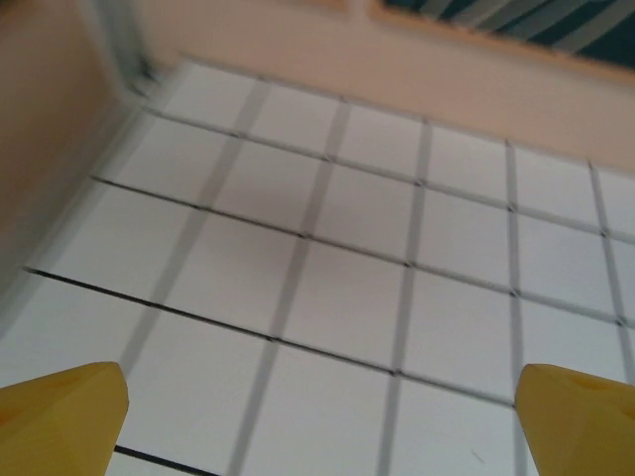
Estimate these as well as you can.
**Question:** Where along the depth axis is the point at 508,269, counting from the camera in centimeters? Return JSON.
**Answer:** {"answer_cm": 37.2}

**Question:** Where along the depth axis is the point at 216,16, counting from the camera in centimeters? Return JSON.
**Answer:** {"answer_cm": 42.2}

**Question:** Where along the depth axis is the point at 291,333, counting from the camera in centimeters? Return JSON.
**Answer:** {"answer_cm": 31.6}

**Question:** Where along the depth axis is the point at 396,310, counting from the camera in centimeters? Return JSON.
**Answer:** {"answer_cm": 33.7}

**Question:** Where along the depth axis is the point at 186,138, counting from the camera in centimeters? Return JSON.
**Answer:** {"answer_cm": 41.0}

